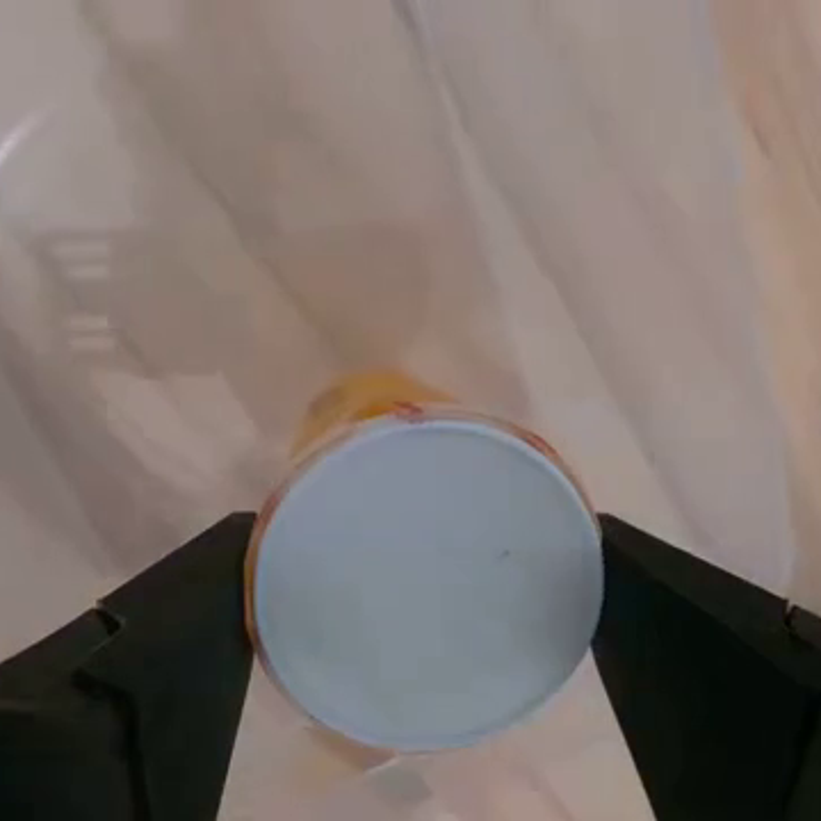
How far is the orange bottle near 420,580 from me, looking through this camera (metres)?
0.090 metres

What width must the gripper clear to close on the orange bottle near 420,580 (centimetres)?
4.5 centimetres

